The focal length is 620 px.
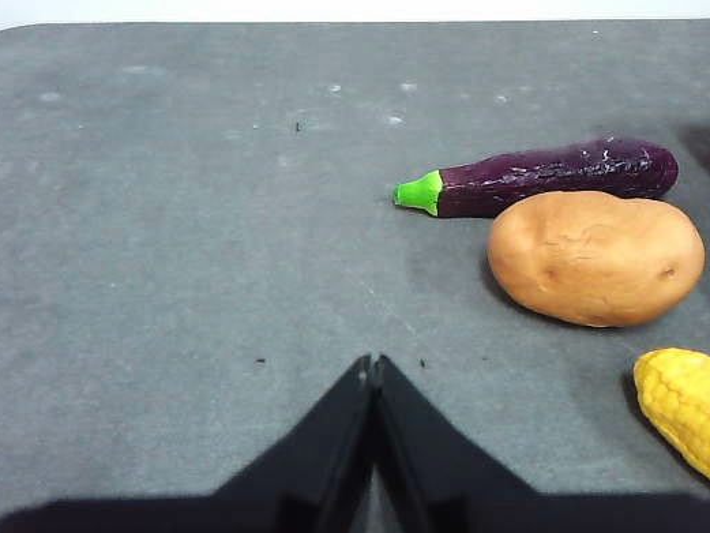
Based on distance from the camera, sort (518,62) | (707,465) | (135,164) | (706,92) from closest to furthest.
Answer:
(707,465), (135,164), (706,92), (518,62)

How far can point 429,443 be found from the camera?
0.301 ft

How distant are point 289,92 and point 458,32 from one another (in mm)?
238

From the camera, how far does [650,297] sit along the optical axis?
0.865 ft

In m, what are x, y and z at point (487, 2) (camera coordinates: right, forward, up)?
(0.147, 0.679, 0.294)

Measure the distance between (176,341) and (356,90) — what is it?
0.32 m

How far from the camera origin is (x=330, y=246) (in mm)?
349

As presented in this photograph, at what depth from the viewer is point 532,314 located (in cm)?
30.2

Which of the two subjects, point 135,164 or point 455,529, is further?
point 135,164

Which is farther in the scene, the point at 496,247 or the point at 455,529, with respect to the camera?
the point at 496,247

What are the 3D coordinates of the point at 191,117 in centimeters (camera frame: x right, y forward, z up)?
(-12.8, 48.8, 11.7)

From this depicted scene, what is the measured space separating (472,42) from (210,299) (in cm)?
44.7

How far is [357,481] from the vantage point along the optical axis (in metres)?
0.11

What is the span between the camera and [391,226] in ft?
1.20

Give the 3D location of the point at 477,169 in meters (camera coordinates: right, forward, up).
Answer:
(0.072, 0.361, 0.057)

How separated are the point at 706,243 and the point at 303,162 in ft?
0.84

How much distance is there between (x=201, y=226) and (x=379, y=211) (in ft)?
0.35

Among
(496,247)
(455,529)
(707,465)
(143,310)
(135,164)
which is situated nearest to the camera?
(455,529)

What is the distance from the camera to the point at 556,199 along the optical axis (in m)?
0.28

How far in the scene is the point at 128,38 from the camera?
0.64 m

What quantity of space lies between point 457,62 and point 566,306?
37.7 centimetres

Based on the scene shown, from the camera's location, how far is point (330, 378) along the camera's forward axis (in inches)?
10.66

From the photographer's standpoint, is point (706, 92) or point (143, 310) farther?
point (706, 92)
